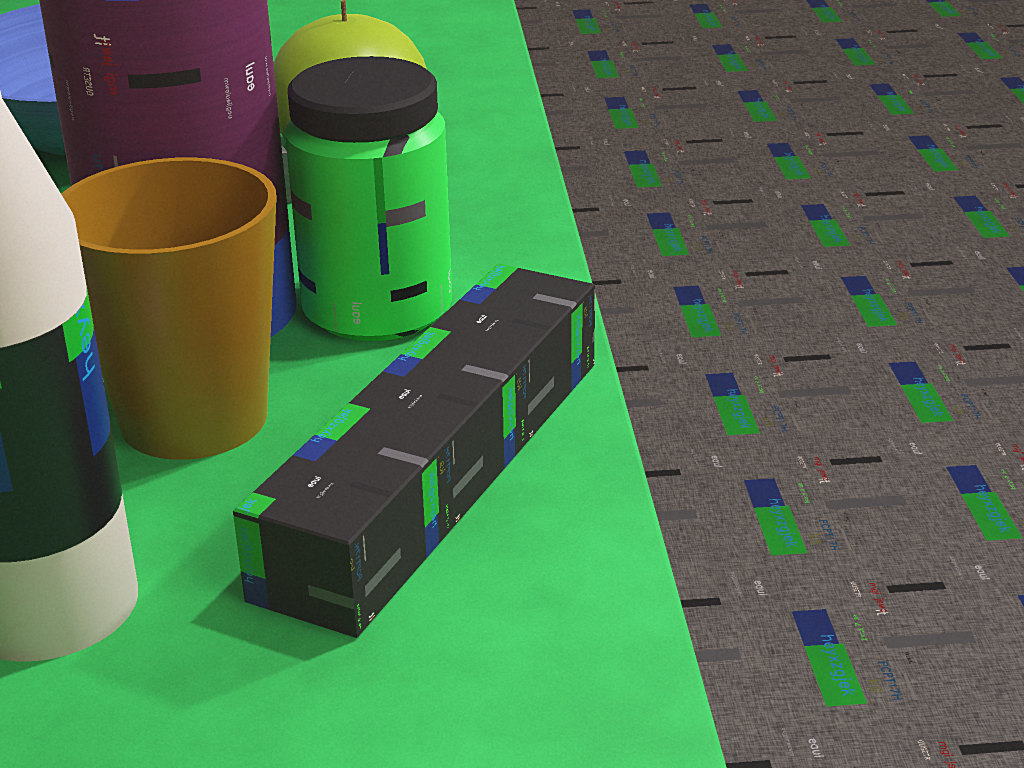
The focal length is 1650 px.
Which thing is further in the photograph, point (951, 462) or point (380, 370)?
point (951, 462)

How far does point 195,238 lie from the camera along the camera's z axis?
0.649 m

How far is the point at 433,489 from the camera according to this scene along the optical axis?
1.852ft

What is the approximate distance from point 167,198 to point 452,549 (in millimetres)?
184

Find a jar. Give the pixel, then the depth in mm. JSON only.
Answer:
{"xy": [369, 196], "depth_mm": 661}

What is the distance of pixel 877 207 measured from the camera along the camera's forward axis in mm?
2739

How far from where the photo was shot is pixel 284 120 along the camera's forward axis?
0.824m

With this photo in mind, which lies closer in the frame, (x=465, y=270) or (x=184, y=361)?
(x=184, y=361)

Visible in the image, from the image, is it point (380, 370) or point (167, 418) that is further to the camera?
point (380, 370)

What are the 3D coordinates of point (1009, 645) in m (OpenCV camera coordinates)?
(0.541, 0.285, 1.796)

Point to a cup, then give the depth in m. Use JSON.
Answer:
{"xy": [180, 299], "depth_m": 0.583}

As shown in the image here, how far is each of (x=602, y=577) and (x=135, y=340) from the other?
0.616 feet

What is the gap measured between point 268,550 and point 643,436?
1.647 meters

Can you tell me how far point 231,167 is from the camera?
63.1 cm

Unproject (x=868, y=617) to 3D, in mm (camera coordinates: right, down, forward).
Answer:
(398, 260, 1840)

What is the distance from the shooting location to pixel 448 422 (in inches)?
22.62

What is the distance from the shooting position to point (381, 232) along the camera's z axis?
670 mm

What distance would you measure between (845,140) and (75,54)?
2.492 metres

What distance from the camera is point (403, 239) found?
0.676m
